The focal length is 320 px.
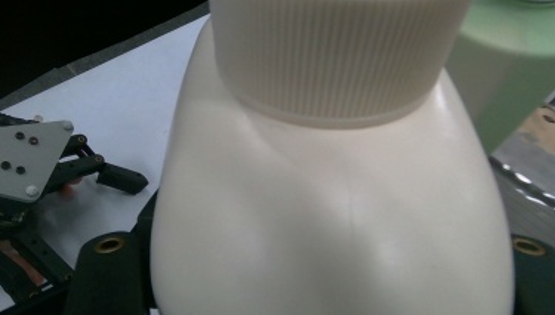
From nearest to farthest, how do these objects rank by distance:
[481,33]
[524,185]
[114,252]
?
[114,252] < [481,33] < [524,185]

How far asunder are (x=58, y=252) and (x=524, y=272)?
0.321 metres

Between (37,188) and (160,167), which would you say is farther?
(160,167)

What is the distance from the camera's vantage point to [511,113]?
0.167 metres

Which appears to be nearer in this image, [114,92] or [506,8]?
[506,8]

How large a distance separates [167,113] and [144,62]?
0.098 metres

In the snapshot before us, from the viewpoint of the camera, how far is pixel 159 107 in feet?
1.204

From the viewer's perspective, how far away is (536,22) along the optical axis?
0.139m

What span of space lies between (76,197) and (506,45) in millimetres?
342

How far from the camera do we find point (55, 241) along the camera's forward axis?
0.276 meters

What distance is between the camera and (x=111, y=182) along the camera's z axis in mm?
283

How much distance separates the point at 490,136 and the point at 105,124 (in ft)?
1.162

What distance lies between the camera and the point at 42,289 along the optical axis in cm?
20.9

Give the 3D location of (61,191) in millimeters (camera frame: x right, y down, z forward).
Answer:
(-211, 33, 304)

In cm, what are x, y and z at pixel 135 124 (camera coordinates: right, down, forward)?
(-15.8, -3.6, 35.2)

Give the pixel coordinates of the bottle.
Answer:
(330, 231)

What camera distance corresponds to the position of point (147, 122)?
355 mm

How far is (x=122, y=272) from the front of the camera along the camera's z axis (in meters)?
0.068
